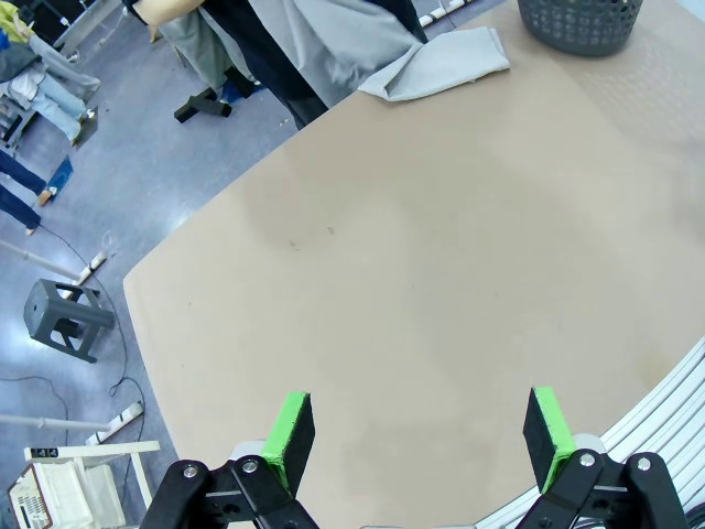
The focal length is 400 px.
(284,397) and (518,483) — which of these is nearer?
(518,483)

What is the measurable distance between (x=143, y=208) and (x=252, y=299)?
1822mm

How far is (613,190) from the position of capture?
41.9 centimetres

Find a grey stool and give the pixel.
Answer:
(68, 320)

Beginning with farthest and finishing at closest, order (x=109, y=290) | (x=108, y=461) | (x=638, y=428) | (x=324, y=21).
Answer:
(x=109, y=290) → (x=108, y=461) → (x=324, y=21) → (x=638, y=428)

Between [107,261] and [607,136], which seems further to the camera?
[107,261]

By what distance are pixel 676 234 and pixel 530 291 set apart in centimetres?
21.7

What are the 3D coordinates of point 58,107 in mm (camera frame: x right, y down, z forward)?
(-2209, -1226, 2244)

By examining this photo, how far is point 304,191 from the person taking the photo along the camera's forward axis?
1.862 ft

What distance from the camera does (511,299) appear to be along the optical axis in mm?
430

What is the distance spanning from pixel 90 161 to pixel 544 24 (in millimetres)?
2964

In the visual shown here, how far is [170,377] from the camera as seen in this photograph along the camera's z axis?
1.820ft

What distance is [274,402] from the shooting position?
48.9 cm

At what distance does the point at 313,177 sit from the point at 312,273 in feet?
0.480

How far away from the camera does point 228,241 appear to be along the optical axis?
0.587 meters

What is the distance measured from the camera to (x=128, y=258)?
1939 millimetres

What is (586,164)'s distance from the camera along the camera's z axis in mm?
440

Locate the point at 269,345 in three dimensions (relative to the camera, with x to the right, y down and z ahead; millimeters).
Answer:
(-109, 101, 515)

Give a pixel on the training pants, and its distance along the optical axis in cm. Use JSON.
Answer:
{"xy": [441, 68], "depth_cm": 55.1}
